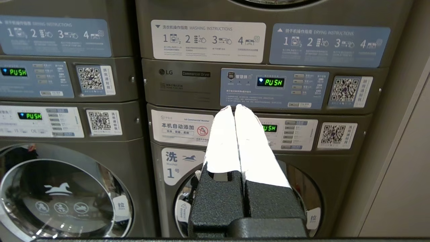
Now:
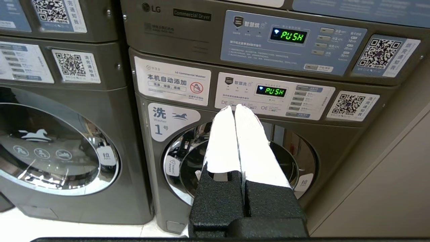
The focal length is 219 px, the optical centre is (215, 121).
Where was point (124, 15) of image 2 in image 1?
[144, 79]
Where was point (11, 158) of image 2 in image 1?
[31, 216]
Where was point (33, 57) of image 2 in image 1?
[71, 117]
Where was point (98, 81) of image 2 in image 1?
[120, 133]
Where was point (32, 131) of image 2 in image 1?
[56, 185]
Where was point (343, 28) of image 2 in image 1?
[311, 73]
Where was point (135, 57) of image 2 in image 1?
[151, 110]
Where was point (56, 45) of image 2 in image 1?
[90, 106]
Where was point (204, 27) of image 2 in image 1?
[205, 81]
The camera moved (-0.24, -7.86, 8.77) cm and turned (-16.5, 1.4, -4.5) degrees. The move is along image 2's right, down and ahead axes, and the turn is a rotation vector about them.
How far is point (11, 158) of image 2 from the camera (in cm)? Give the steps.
In image 1: (31, 216)
Lens distortion: small
Without the rotation = (31, 216) rotated by (16.5, -1.4, 4.5) degrees = (31, 135)
Parallax in y = 135 - 158 = -23 px
Pixels from centre = 135 - 121 = 14 px
Depth = (focal length * move down - pixels from centre * move ahead) / parallax = (219 * (-7.86) - 14 * 8.77) / (-23) = (-1721.34 - 122.78) / (-23) = -1844.12 / (-23) = 80.2 cm
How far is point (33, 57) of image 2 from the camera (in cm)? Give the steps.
In image 1: (71, 117)
Lens distortion: small
Without the rotation = (71, 117) rotated by (16.5, -1.4, 4.5) degrees = (58, 38)
Parallax in x = 58 - 33 = 25 px
Pixels from centre = 58 - 215 = -157 px
Depth = (focal length * move right - pixels from centre * move ahead) / parallax = (219 * (-0.24) - (-157) * 8.77) / 25 = (-52.56 - (-1376.89)) / 25 = 1324.33 / 25 = 53.0 cm
